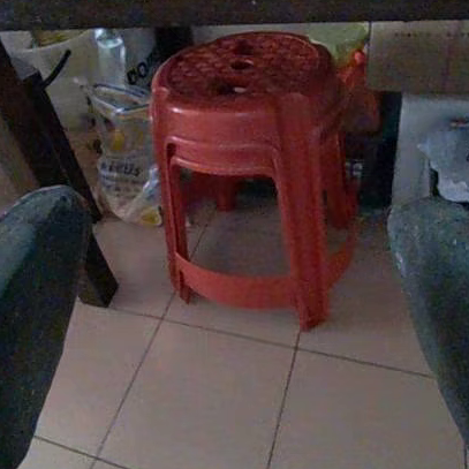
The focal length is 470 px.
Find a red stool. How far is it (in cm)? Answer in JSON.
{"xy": [248, 104], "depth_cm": 65.1}
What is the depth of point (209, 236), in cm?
112.1
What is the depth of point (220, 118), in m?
0.653
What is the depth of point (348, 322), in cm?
89.6
